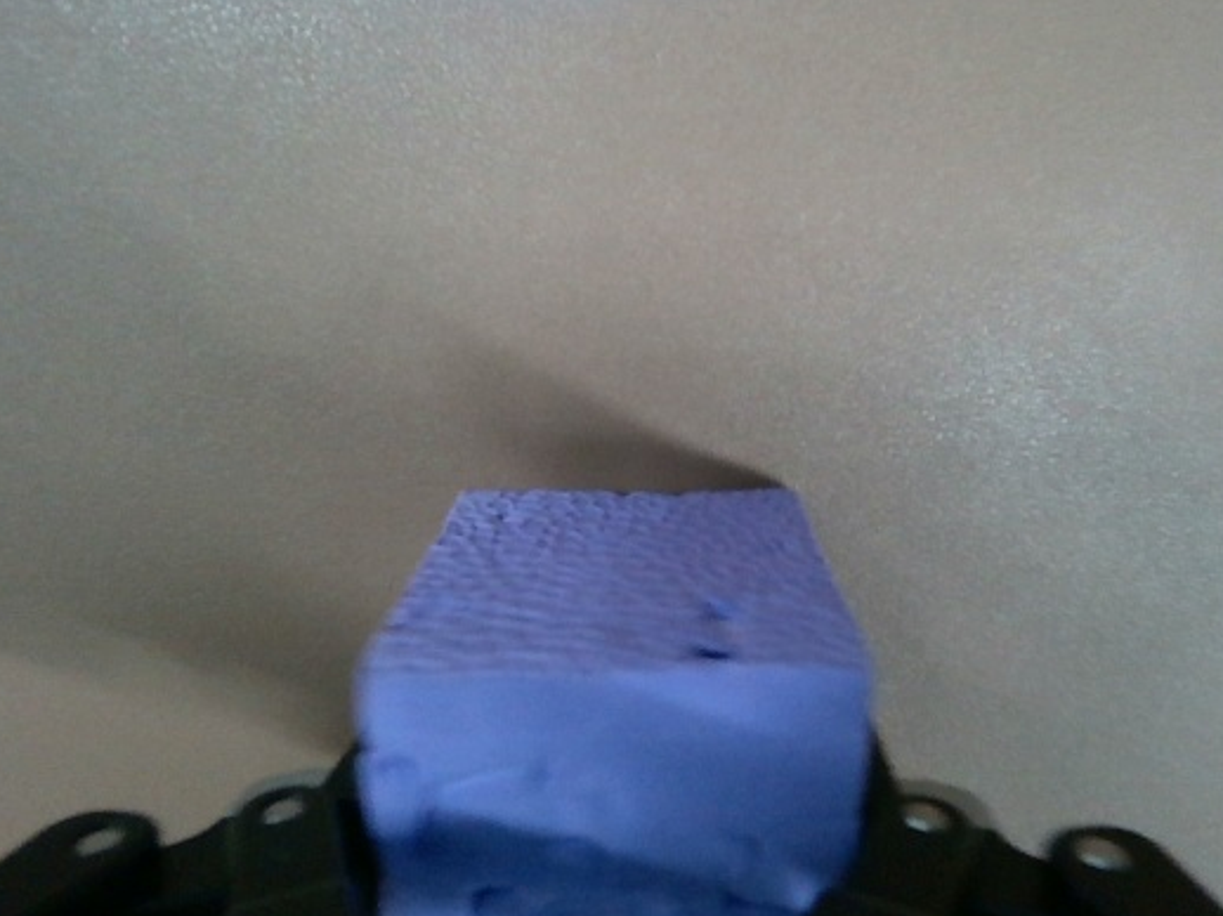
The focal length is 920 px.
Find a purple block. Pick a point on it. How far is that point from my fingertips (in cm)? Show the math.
Where the fingertips would meet: at (630, 750), depth ≈ 16.4 cm
Purple block: at (615, 690), depth ≈ 10.0 cm
Ahead = object depth - fingertip depth = 10.0 - 16.4 = -6.4 cm
Right of the fingertips ≈ 0.2 cm
Down from the fingertips ≈ -3.1 cm
Straight-line distance = √(ahead² + right² + down²) = √((-6.4)² + 0.2² + (-3.1)²) = 7.1 cm
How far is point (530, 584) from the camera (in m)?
0.12
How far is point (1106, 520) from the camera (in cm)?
17.2
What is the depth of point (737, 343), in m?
0.16
